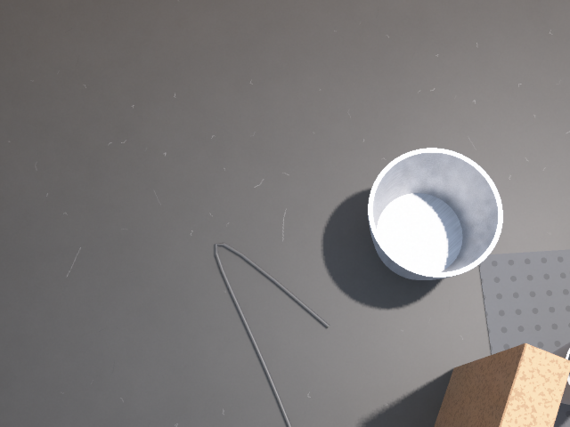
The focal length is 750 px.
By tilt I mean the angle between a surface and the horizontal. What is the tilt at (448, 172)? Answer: approximately 81 degrees
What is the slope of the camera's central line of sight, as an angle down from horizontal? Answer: approximately 74 degrees
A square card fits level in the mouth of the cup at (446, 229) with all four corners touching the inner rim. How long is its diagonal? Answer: approximately 8.9 centimetres
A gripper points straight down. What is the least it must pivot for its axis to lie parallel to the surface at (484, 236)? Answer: approximately 8 degrees
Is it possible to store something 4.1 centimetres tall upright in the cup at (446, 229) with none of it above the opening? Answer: yes
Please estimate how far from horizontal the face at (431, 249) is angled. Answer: approximately 0 degrees
